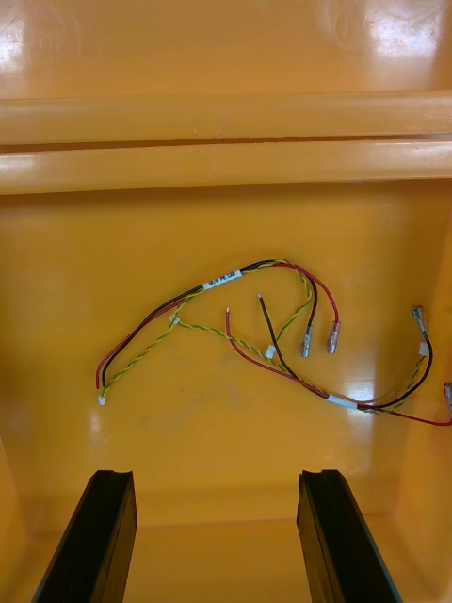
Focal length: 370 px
camera depth of point (230, 174): 14.4cm
range to point (196, 522): 30.0cm
point (164, 325) observed depth: 23.4cm
larger camera distance point (351, 237) or point (253, 1): point (351, 237)
measured depth of point (40, 436): 26.2cm
distance camera to point (164, 395): 25.4cm
